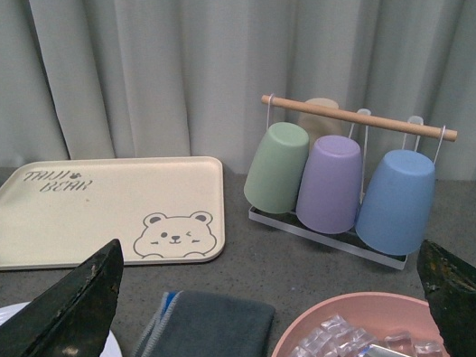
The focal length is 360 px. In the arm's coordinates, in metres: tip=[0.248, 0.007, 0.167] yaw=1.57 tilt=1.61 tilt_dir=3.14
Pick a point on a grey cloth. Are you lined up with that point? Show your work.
Grey cloth: at (206, 331)
Where the gripper would land, going straight down: below the image
Gap right in the image: about -0.044 m
Gap up in the image: about 0.170 m
Image right, in the arm's axes = (cos(yaw), sin(yaw)) = (cos(1.57), sin(1.57)) = (0.001, 1.000)
Image up, in the arm's axes = (-sin(yaw), cos(yaw)) = (-1.000, 0.001)
Move = gap right * image right + gap up * image up = -0.044 * (0.001, 1.000) + 0.170 * (-1.000, 0.001) = (-0.170, -0.044) m
Goal = tip + move = (0.248, 0.007) + (-0.170, -0.044) = (0.078, -0.037) m
Length of the move = sqrt((-0.170)^2 + (-0.044)^2) = 0.176 m
Lined up (within 0.02 m)? 0.176 >= 0.02, so no
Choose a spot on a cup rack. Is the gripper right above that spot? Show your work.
Cup rack: at (332, 113)
Where the gripper would land, going straight down: below the image
Gap right in the image: about 0.122 m
Gap up in the image: about 0.387 m
Image right, in the arm's axes = (cos(yaw), sin(yaw)) = (cos(1.57), sin(1.57)) = (0.001, 1.000)
Image up, in the arm's axes = (-sin(yaw), cos(yaw)) = (-1.000, 0.001)
Move = gap right * image right + gap up * image up = 0.122 * (0.001, 1.000) + 0.387 * (-1.000, 0.001) = (-0.387, 0.122) m
Goal = tip + move = (0.248, 0.007) + (-0.387, 0.122) = (-0.139, 0.129) m
Length of the move = sqrt((-0.387)^2 + 0.122^2) = 0.406 m
Lined up (within 0.02 m)? 0.406 >= 0.02, so no
